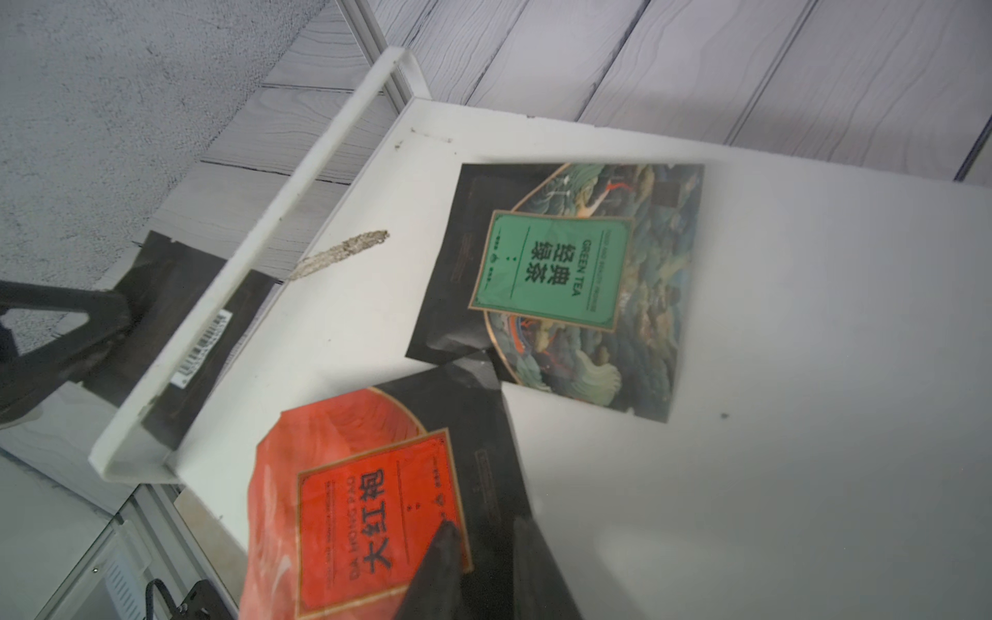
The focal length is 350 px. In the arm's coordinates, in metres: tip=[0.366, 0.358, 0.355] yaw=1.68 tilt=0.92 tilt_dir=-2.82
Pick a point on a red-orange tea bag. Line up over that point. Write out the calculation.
Red-orange tea bag: at (344, 516)
Spot straight below the gripper: (491, 528)
Gap right in the image ~ -0.042 m
Gap up in the image ~ 0.002 m
Image right, in the arm's axes = (cos(yaw), sin(yaw)) = (cos(1.68), sin(1.68)) = (-0.109, 0.994)
Image up, in the arm's axes = (-sin(yaw), cos(yaw)) = (-0.994, -0.109)
Move = gap right * image right + gap up * image up = -0.042 * (-0.109, 0.994) + 0.002 * (-0.994, -0.109) = (0.003, -0.042) m
Target = tip + move = (0.366, 0.358) + (0.003, -0.042) = (0.369, 0.316) m
Length of the move = sqrt(0.003**2 + (-0.042)**2) = 0.042 m
Lined up before moving (within 0.02 m)? 0.042 >= 0.02, so no
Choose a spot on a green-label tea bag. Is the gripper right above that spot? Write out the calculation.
Green-label tea bag: at (559, 278)
Spot straight below the gripper: (491, 528)
Gap right in the image ~ 0.023 m
Gap up in the image ~ 0.072 m
Image right, in the arm's axes = (cos(yaw), sin(yaw)) = (cos(1.68), sin(1.68)) = (-0.109, 0.994)
Image up, in the arm's axes = (-sin(yaw), cos(yaw)) = (-0.994, -0.109)
Move = gap right * image right + gap up * image up = 0.023 * (-0.109, 0.994) + 0.072 * (-0.994, -0.109) = (-0.074, 0.015) m
Target = tip + move = (0.366, 0.358) + (-0.074, 0.015) = (0.292, 0.373) m
Length of the move = sqrt((-0.074)**2 + 0.015**2) = 0.076 m
Lined up (within 0.02 m)? 0.076 >= 0.02, so no
